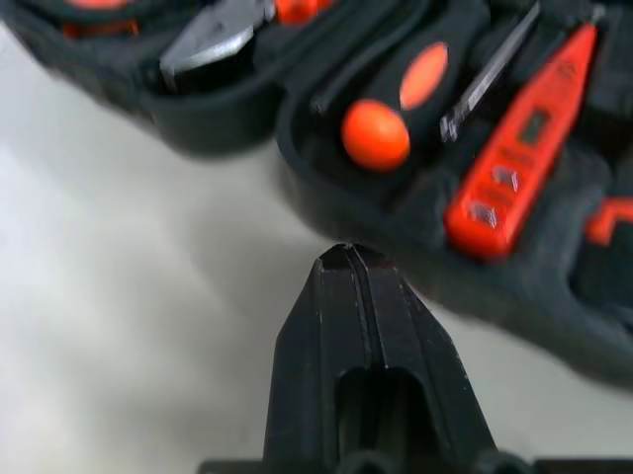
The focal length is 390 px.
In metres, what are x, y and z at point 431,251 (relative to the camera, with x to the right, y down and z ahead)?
(0.027, 0.003, 0.092)

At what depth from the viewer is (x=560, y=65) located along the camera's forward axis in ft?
0.413

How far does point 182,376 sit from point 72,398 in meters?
0.029

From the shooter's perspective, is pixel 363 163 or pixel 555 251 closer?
pixel 555 251

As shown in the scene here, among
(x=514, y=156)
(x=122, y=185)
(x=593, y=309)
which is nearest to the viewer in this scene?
(x=593, y=309)

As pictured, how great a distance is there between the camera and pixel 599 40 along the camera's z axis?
0.134m

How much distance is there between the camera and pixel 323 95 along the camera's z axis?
4.66 inches

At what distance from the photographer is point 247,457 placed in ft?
0.289

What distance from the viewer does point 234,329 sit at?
106 mm

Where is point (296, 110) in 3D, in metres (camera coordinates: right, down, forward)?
(-0.006, -0.038, 0.115)

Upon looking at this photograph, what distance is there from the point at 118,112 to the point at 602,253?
0.167 m

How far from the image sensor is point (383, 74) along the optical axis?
12.4 cm

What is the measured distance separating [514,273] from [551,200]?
0.028 metres

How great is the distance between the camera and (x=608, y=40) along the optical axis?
13.3 centimetres

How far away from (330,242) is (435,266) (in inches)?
1.34

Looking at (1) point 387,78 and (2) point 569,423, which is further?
(1) point 387,78

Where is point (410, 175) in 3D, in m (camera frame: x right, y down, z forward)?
(0.029, -0.019, 0.119)

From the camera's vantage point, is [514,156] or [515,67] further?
[515,67]

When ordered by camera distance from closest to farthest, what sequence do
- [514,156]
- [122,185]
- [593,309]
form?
[593,309]
[514,156]
[122,185]

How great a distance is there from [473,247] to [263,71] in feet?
0.277

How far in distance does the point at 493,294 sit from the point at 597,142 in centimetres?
7.1

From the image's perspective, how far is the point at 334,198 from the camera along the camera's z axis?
96mm

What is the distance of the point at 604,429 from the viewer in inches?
3.52
